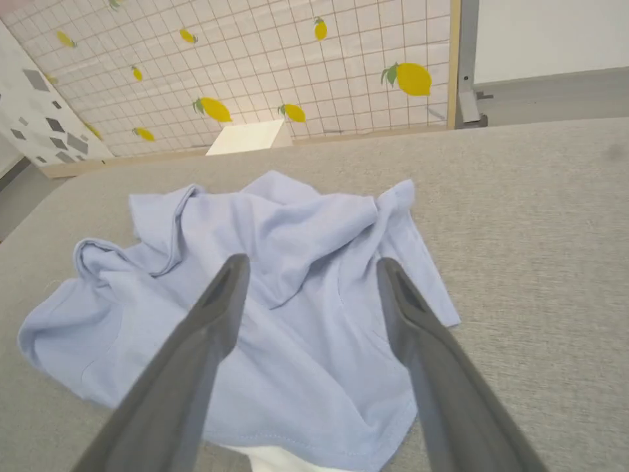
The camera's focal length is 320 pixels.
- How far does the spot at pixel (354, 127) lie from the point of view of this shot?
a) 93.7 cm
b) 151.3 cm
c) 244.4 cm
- a
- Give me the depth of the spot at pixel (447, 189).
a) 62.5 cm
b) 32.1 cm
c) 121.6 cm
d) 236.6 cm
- b
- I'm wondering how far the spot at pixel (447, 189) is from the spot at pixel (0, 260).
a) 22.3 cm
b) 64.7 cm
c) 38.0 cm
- b
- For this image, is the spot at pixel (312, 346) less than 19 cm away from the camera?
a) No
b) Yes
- a
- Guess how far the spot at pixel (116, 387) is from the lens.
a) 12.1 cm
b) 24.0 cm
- b
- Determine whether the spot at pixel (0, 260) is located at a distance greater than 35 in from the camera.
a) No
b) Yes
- a
